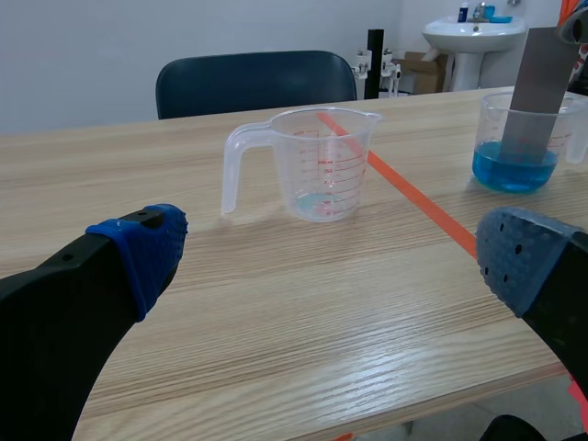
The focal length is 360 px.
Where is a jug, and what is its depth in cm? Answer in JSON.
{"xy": [319, 142], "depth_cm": 27.7}
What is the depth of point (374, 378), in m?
0.200
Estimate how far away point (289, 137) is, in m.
0.281
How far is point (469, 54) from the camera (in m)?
2.302
